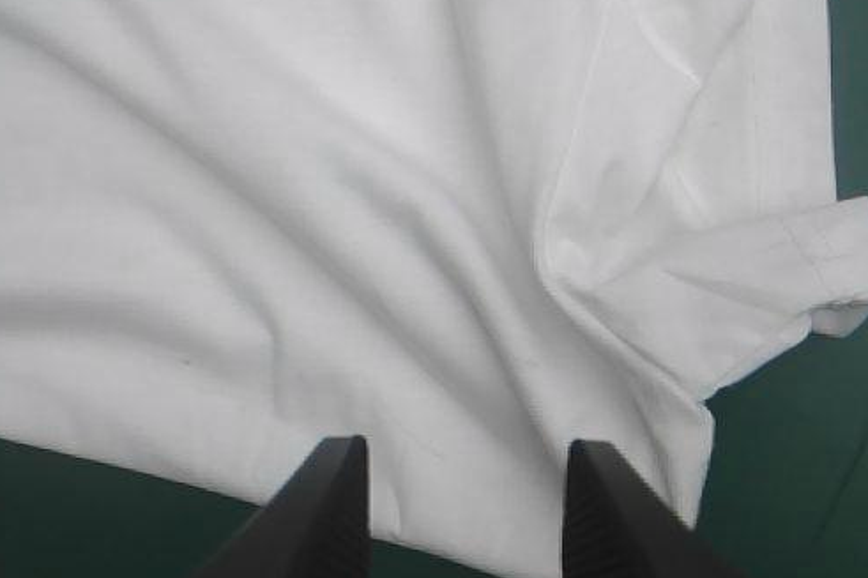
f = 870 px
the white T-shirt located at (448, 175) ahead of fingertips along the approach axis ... 164 millimetres
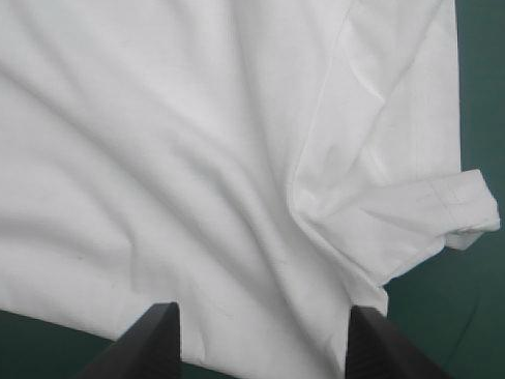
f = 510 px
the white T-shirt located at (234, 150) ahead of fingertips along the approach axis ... 162 millimetres
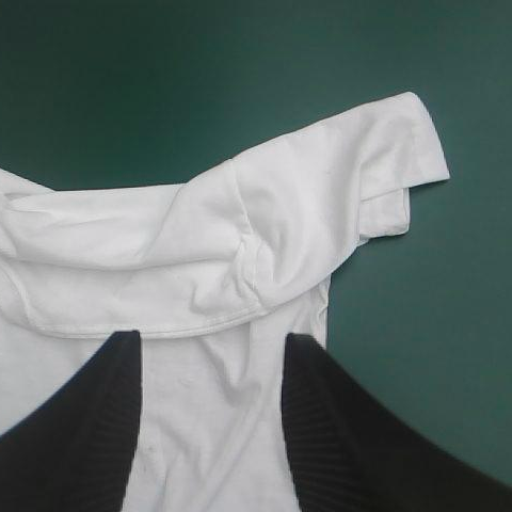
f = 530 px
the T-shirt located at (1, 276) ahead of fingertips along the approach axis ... 284 millimetres
